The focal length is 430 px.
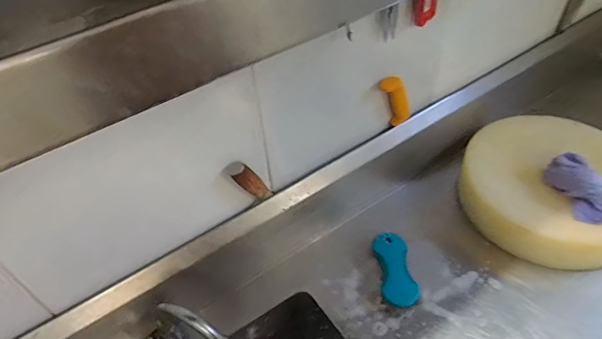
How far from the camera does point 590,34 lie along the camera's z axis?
45.52 inches

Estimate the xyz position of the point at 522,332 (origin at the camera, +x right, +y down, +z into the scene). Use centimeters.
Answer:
(39.0, 28.8, 76.5)

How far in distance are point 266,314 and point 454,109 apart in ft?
1.94

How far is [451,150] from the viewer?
101.6 centimetres

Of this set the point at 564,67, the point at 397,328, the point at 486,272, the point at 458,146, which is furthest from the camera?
the point at 564,67

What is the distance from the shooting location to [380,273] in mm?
850

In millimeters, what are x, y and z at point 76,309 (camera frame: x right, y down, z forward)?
(-354, 221, 668)

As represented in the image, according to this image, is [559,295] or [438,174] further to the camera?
[438,174]

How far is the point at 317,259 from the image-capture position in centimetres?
86.8

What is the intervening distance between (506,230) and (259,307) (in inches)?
20.06

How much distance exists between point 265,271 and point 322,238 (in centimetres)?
13.6

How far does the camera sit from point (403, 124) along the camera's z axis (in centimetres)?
88.7

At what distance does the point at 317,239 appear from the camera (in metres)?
0.89

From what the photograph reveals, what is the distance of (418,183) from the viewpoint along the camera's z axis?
3.481ft

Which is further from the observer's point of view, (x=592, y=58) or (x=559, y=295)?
(x=592, y=58)

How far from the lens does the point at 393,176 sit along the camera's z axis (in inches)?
40.52

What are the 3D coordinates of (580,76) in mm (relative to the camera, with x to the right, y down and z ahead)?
(820, -274, 1283)

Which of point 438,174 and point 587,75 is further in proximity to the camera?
point 587,75

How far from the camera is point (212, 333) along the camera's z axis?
1.828 ft

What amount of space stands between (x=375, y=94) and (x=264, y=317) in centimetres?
46.5

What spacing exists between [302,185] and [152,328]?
36.5 centimetres

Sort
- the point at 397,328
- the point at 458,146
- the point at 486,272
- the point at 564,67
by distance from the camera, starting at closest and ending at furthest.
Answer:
the point at 397,328
the point at 486,272
the point at 458,146
the point at 564,67

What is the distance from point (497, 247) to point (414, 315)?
0.788 feet
